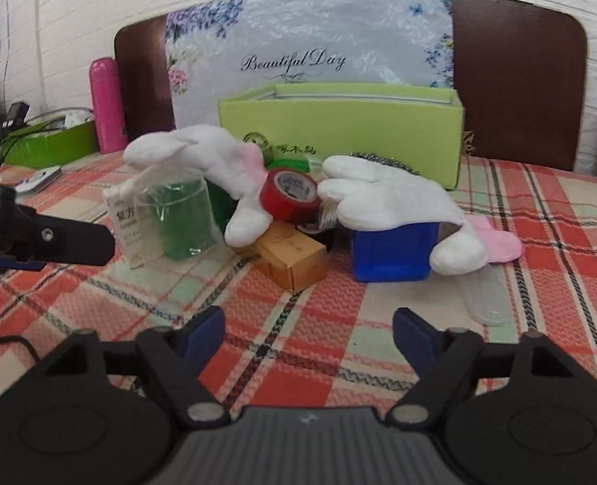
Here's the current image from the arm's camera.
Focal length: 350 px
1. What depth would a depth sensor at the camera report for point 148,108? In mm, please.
616mm
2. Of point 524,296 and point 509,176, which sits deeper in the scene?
point 509,176
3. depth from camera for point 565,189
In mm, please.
326mm
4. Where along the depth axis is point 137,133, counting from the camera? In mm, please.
658mm
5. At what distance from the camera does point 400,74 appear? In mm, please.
435mm
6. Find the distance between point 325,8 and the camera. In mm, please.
422mm
